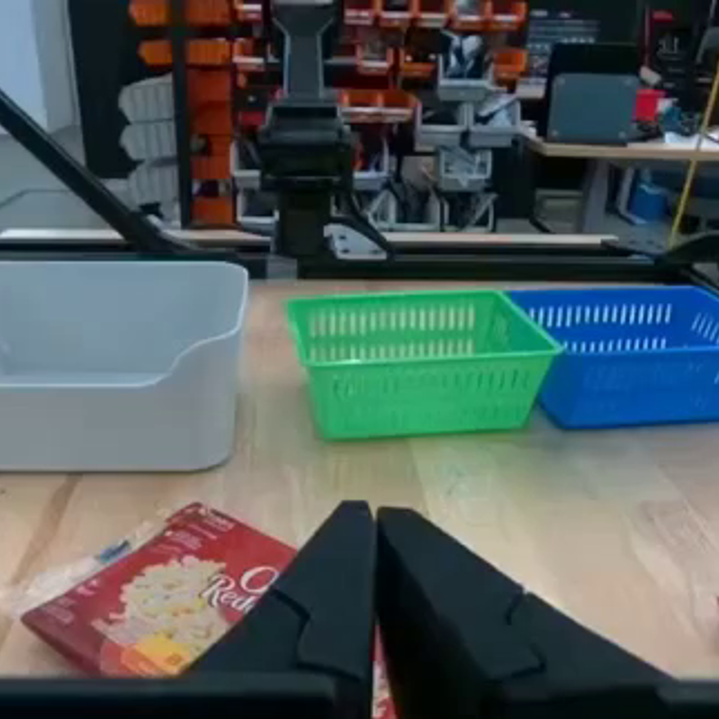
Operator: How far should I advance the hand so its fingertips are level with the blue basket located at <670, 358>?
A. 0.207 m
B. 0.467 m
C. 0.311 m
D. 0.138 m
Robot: C
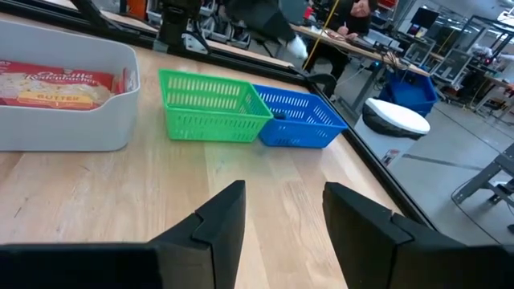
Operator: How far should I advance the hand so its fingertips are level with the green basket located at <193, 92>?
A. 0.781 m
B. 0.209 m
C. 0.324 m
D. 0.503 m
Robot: C
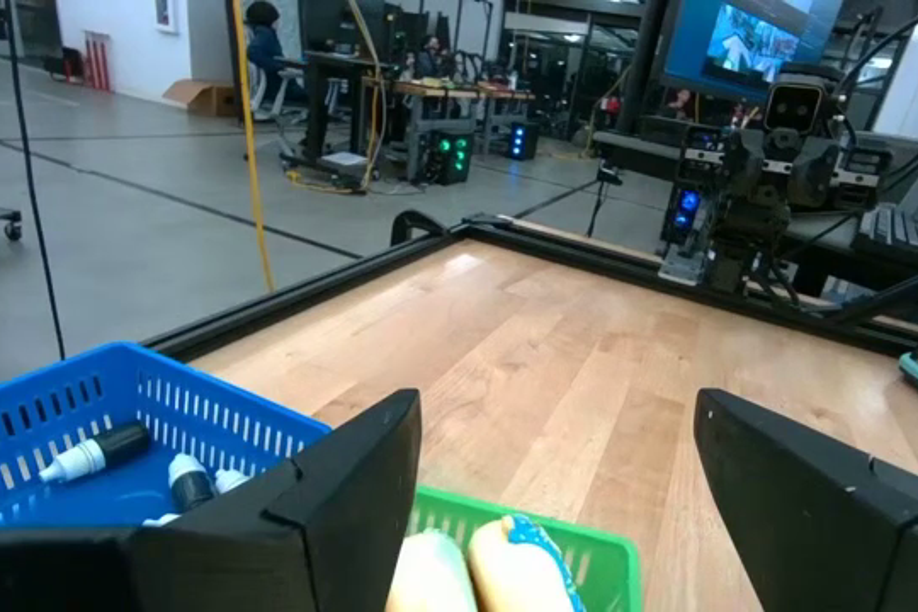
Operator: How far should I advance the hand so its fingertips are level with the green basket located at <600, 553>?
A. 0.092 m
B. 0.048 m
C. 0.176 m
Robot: A
